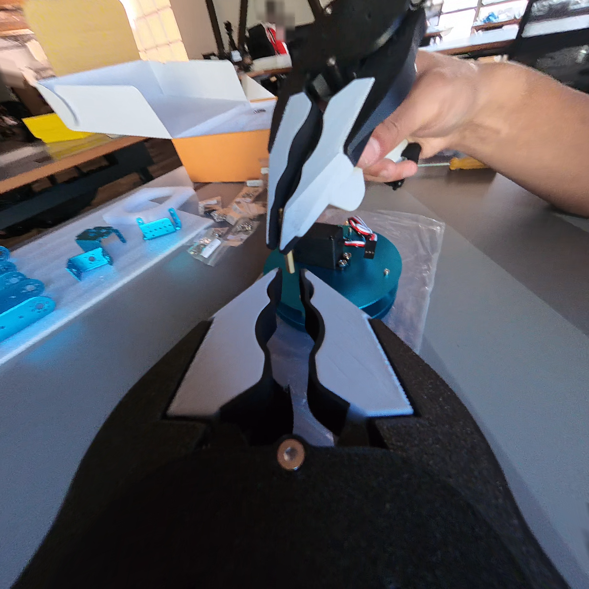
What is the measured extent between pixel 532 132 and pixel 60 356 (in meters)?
0.48

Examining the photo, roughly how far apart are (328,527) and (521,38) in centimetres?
235.2

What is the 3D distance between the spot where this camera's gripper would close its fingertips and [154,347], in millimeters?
173

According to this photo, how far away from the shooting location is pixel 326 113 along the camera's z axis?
0.473 ft

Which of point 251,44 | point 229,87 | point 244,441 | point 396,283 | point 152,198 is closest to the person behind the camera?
point 244,441

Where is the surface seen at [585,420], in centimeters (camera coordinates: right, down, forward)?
(17.6, 7.7, 15.0)

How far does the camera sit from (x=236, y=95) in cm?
68.3

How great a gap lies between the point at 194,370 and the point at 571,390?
232 mm

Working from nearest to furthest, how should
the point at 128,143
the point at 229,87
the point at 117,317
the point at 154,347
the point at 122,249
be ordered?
the point at 154,347, the point at 117,317, the point at 122,249, the point at 229,87, the point at 128,143

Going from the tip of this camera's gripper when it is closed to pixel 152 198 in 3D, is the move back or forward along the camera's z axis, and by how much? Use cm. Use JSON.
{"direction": "forward", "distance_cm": 34.0}

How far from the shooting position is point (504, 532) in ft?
0.15

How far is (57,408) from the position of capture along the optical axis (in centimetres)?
20.8

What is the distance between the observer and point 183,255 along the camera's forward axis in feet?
1.13

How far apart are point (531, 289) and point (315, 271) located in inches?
7.64

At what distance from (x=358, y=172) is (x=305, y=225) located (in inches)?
2.28

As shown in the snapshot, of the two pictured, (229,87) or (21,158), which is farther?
(21,158)

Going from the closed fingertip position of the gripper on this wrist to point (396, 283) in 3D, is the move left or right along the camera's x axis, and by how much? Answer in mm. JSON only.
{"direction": "right", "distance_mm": 79}

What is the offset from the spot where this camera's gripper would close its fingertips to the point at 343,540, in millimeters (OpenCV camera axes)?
(8, 55, -112)

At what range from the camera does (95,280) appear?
325 mm

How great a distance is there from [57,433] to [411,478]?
264 mm

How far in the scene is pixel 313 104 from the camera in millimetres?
154

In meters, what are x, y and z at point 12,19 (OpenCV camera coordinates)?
(-5.436, -5.294, 4.762)

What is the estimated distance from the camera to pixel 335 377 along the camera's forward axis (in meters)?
0.07

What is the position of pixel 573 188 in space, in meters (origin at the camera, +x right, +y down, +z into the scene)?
(0.271, -0.103, 0.240)

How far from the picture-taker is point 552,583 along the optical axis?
40mm

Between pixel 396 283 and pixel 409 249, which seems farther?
pixel 409 249

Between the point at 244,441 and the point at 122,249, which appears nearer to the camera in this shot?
the point at 244,441
